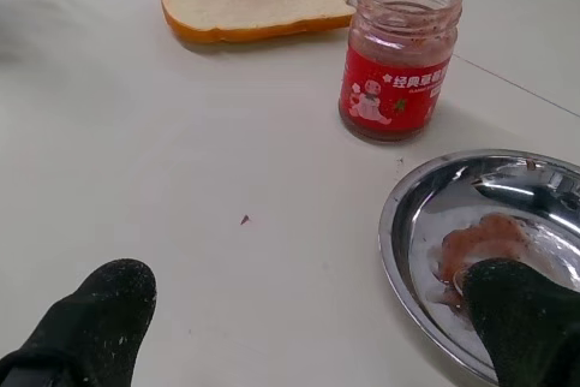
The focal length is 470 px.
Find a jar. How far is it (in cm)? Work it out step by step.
Location: (399, 57)
Endpoints: (348, 42), (446, 66)
Apparent size = sqrt((446 - 348)^2 + (66 - 42)^2) = 101 px
Actual size ≈ 5.5 cm
Depth = focal length * actual size / apparent size = 470 * 5.5 / 101 = 25.6 cm
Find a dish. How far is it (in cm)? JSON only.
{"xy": [556, 213], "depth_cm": 24.5}
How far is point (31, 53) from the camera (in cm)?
34.8
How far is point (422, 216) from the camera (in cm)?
24.0
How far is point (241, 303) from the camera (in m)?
0.220
